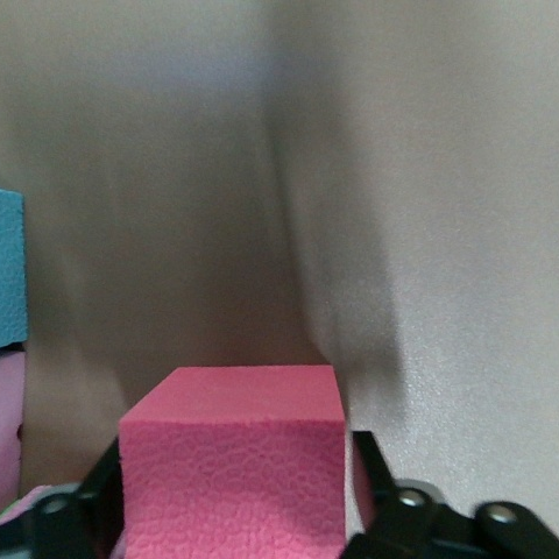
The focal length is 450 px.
fingertips—the pink block @ column 233, row 451 distance?
Options: 0.05 meters | 0.08 meters
Answer:
0.05 meters
